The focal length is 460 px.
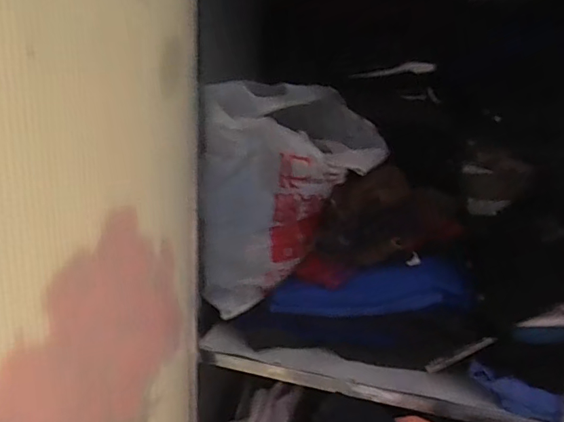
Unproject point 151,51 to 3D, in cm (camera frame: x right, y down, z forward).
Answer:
(-10.9, -13.4, 38.7)

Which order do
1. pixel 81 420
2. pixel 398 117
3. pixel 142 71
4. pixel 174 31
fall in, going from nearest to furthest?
1. pixel 81 420
2. pixel 142 71
3. pixel 174 31
4. pixel 398 117

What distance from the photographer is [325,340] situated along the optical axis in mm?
612

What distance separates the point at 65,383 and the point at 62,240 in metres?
0.10

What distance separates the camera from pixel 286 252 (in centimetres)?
58.9

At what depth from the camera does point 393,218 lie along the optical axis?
605 millimetres

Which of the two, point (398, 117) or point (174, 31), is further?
point (398, 117)

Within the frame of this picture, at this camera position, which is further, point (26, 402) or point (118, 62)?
point (118, 62)

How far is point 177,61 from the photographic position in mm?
439

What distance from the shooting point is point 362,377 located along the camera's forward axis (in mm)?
591

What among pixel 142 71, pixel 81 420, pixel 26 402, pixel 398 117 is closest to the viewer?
pixel 26 402

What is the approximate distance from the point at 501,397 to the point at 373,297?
0.560 ft

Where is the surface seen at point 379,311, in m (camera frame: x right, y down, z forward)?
(0.120, 0.124, 0.576)

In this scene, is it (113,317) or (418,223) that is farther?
(418,223)

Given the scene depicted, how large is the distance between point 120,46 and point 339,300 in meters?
0.39

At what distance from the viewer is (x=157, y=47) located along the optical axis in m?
0.40

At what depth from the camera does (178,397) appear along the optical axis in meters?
0.54

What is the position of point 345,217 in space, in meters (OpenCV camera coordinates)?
(0.085, 0.008, 0.627)

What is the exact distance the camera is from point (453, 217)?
25.76 inches

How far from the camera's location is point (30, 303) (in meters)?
0.26

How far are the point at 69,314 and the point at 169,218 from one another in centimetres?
17.2

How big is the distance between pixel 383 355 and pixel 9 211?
481mm

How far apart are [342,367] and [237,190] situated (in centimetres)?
26.7
